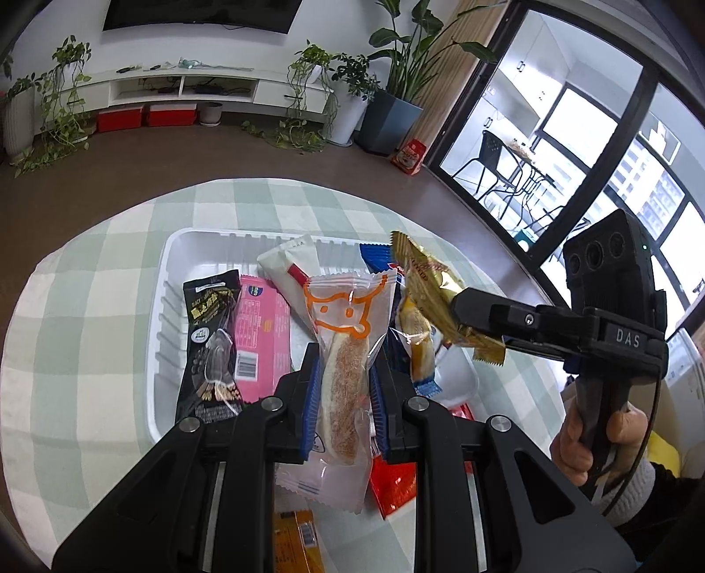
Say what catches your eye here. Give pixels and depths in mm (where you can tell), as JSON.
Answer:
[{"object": "white tray", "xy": [198, 247], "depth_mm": 232}, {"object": "pink box", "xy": [260, 335], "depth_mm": 198}, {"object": "black packet", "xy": [212, 326], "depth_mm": 176}, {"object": "green checked tablecloth", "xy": [88, 318]}]

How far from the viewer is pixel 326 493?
3.84 inches

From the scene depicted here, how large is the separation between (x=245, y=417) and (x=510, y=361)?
37.3cm

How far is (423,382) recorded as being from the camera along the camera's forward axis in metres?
0.206

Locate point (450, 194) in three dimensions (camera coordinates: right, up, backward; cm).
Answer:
(97.5, 80.7, -226.6)

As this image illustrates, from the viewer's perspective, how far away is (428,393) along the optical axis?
0.680ft

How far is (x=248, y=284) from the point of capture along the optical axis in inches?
9.21

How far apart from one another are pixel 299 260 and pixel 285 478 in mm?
182

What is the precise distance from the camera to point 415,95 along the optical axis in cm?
178.4

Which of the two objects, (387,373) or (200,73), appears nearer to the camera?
(387,373)

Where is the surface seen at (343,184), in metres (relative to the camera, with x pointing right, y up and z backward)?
(0.000, 0.572, -1.528)

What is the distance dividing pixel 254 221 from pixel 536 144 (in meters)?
3.781

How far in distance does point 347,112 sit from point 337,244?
1911 millimetres

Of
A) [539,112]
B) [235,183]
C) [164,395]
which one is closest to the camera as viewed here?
[164,395]

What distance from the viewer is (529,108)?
227.1cm

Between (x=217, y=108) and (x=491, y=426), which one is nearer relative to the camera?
(x=491, y=426)

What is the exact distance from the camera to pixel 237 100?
1393 mm

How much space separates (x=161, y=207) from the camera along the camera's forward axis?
0.269m
